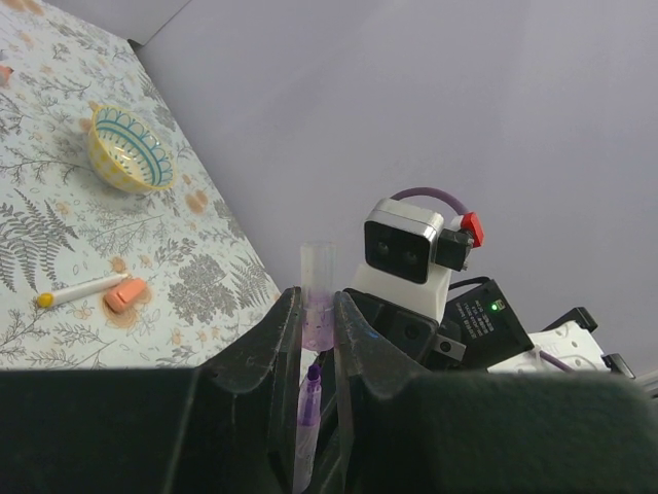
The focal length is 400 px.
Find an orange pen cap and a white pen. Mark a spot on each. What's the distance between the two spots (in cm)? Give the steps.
Orange pen cap: pixel (124, 293), depth ~ 41.4 cm
White pen: pixel (51, 298), depth ~ 34.6 cm
Gap in the image plane ~ 3.1 cm
Depth gap = 41.4 - 34.6 = 6.8 cm
Total distance = sqrt(gap in the image plane**2 + depth gap**2) = sqrt(3.1**2 + 6.8**2) = 7.5 cm
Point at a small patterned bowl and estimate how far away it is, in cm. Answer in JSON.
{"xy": [131, 160], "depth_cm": 54.5}
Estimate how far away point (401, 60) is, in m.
0.71
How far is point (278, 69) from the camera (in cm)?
76.2
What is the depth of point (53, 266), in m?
0.38
